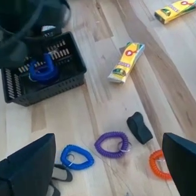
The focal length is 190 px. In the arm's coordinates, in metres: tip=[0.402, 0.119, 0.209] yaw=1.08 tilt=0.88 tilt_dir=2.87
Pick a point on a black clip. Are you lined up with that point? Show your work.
Black clip: at (139, 127)
Going straight down, the gripper lands at: (136, 184)
Offset right in the image ≈ 0.014 m
Offset up in the image ≈ 0.081 m
Image right, in the arm's axes = (cos(yaw), sin(yaw)) = (cos(1.08), sin(1.08)) = (0.471, 0.882)
Image up, in the arm's axes = (-sin(yaw), cos(yaw)) = (-0.882, 0.471)
Move = offset right × image right + offset up × image up = 0.014 × (0.471, 0.882) + 0.081 × (-0.882, 0.471) = (-0.065, 0.050) m
New position = tip + move = (0.402, 0.119) + (-0.065, 0.050) = (0.337, 0.169) m
Length of the move = √((-0.065)² + 0.050²) = 0.082 m
Lined up (within 0.02 m)? 0.082 ≥ 0.02, so no
